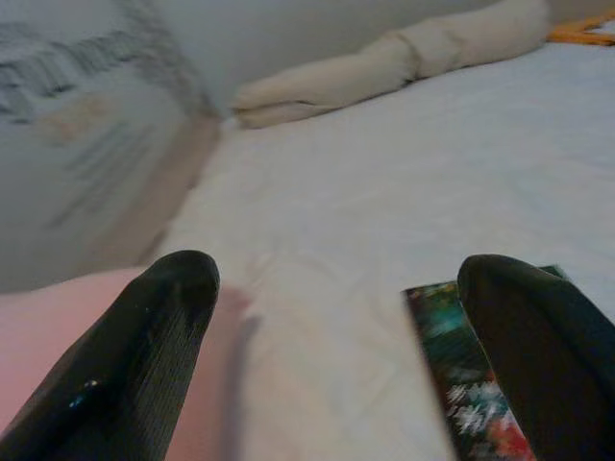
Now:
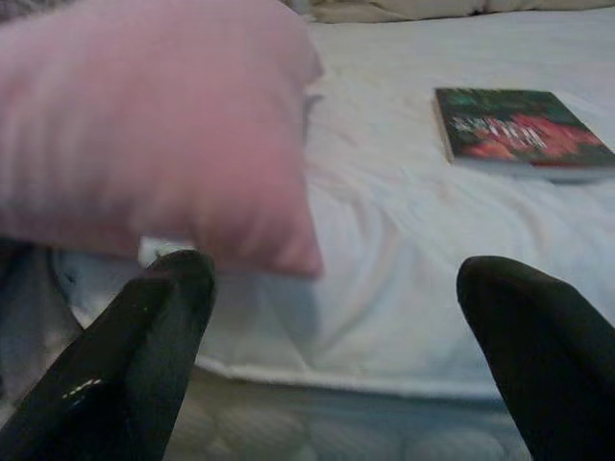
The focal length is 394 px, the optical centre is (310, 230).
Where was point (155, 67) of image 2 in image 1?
out of view
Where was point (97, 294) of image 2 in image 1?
out of view
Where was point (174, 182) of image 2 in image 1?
out of view
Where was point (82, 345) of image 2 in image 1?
on the gripper
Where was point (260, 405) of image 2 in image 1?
out of view
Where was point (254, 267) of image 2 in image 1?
out of view
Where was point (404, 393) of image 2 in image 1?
out of view
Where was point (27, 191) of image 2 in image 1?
out of view
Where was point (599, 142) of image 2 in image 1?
out of view
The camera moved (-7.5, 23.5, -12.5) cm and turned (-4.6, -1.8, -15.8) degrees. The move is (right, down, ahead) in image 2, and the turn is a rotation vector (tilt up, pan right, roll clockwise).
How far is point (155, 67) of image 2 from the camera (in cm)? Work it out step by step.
Same point in image 1: out of view, so can't triangulate
Estimated depth ≈ 22.5 cm
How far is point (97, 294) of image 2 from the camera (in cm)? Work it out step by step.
Same point in image 1: out of view, so can't triangulate
Estimated depth ≈ 26.4 cm
